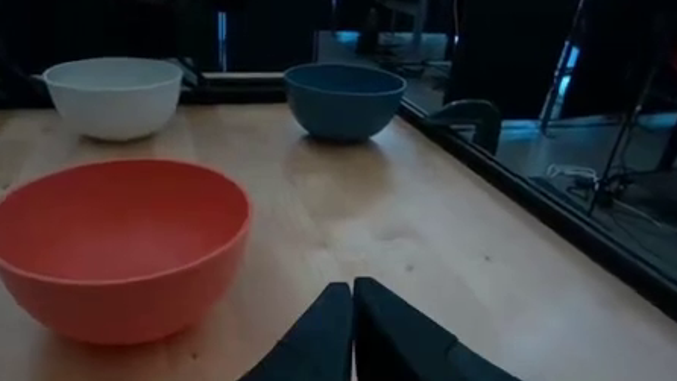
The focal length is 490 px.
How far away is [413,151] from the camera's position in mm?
611

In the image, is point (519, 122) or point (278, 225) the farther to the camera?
point (519, 122)

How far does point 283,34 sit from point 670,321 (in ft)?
8.29

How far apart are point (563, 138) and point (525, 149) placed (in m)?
0.45

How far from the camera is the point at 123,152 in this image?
52.1cm

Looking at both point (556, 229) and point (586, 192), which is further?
point (586, 192)

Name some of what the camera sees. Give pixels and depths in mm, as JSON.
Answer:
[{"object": "red bowl", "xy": [117, 248], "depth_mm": 314}]

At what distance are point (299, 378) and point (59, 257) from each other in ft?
0.93

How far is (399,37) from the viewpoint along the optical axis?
506.5cm

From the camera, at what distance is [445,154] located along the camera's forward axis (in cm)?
61.6

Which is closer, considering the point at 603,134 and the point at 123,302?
the point at 123,302

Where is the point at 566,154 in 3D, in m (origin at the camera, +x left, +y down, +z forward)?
(-1.449, -0.227, 3.283)

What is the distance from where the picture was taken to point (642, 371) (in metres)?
0.30

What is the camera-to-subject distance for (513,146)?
3.32m

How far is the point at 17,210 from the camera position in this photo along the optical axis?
27.0cm

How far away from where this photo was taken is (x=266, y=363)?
6.7cm

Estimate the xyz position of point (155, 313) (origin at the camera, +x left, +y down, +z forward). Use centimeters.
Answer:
(9.1, 6.1, 23.6)

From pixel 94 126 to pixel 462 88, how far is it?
3.19m
